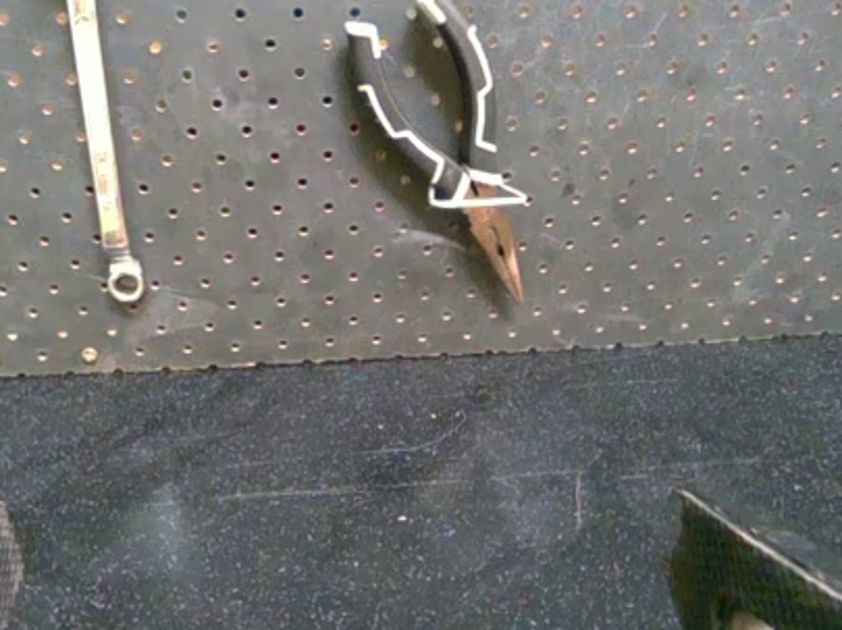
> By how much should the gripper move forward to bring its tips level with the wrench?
About 23.7 cm, forward only.
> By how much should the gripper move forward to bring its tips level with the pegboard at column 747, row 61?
About 28.4 cm, forward only.
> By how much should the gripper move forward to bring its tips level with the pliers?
About 25.3 cm, forward only.
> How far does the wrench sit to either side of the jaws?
Roughly 12.1 cm left.
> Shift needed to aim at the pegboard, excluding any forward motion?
You'd go 18.8 cm right and 2.8 cm up.
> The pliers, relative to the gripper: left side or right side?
Confirmed: right.
